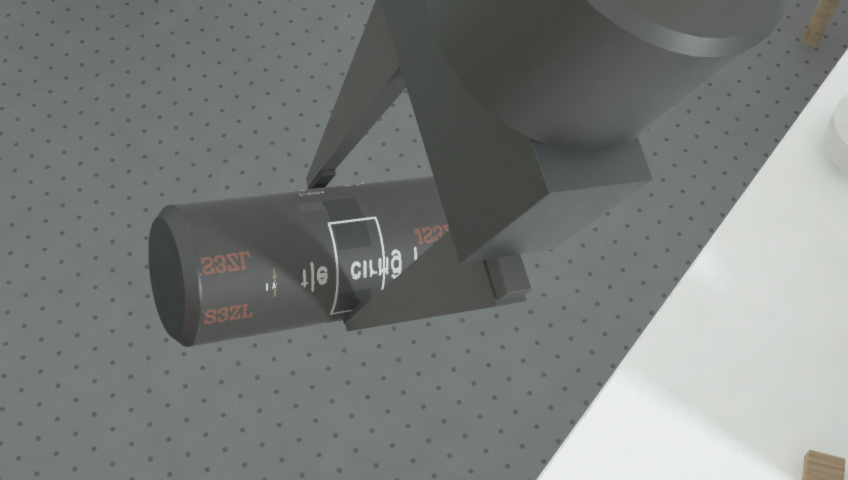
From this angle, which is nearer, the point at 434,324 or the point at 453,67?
the point at 453,67

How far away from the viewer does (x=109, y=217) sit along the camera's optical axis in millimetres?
1650

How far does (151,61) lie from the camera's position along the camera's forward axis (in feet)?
5.910

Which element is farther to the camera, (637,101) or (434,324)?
(434,324)

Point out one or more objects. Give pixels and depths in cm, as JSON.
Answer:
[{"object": "can", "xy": [285, 256], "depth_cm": 40.6}]

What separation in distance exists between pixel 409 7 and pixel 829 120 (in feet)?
2.129

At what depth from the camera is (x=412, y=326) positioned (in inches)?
61.65

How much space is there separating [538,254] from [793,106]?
50.3cm

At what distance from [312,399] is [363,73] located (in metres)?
1.159

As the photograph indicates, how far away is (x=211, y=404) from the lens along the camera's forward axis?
1501mm

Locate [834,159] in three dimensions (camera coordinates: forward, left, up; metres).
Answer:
(0.882, -0.324, 0.064)

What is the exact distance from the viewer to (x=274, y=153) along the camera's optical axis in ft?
5.620

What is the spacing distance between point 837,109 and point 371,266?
1.905ft

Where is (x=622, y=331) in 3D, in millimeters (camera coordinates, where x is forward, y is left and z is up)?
(1567, -279, -128)

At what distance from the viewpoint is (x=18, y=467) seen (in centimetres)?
145.3

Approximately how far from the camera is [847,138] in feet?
2.824

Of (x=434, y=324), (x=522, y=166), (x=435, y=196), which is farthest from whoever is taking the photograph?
(x=434, y=324)

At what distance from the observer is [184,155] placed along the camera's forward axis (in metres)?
1.708
